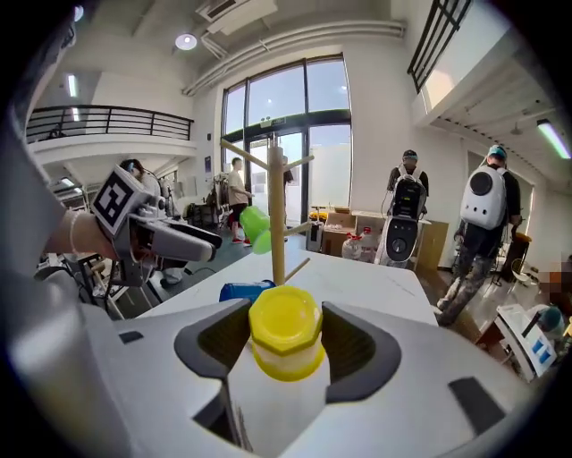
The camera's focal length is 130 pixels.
So how far away from us is the tree located at 277,224 in this picture? Roughly is fine.
Answer:
0.2 m
Looking at this photo, what's the depth of point 333,131?
A) 4.1 m
B) 2.3 m
Answer:
B
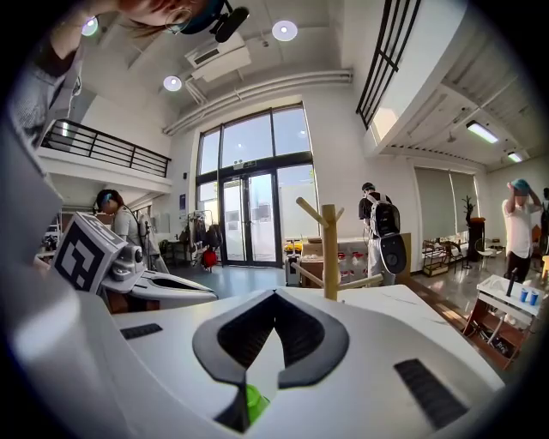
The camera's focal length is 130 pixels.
So how far away from us is point 240,224 in this picture?
A) 4.9 m
B) 3.3 m
C) 1.4 m
D) 2.1 m
Answer:
B
Looking at this photo, what's the depth of point 177,144?
A) 3.5 m
B) 5.5 m
Answer:
A
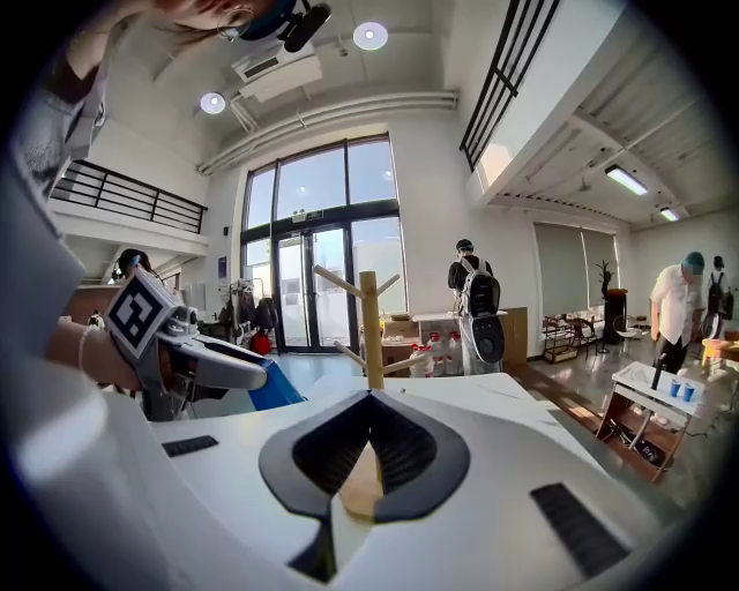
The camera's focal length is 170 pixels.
So how far away from us is the mug tree located at 370,318 in this picture? Roughly is fine.
Answer:
0.2 m
Looking at this photo, what's the depth of point 476,182?
A) 4.0 m
B) 1.1 m
C) 0.5 m
D) 2.1 m
Answer:
D
